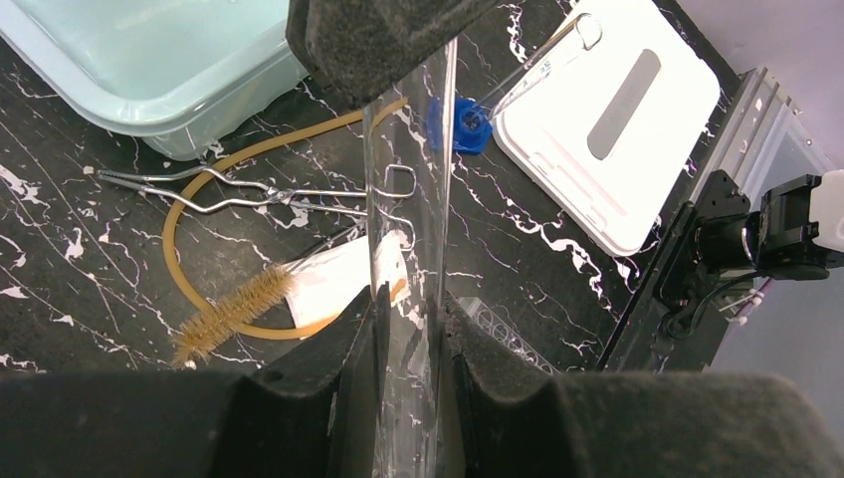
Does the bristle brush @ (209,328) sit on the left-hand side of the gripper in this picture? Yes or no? Yes.
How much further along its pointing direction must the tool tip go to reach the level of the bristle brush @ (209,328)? 6.8 centimetres.
